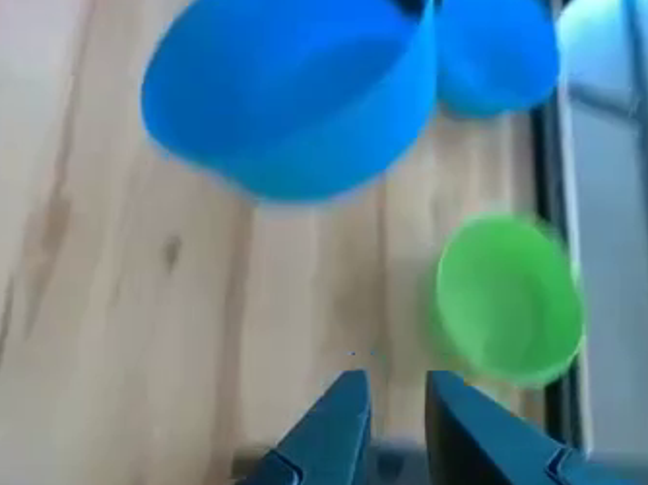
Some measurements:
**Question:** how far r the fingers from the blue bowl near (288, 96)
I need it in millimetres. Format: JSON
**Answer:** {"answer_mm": 205}

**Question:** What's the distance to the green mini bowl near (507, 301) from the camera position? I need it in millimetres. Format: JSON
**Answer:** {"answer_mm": 470}

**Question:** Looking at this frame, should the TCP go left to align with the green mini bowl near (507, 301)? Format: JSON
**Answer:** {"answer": false}

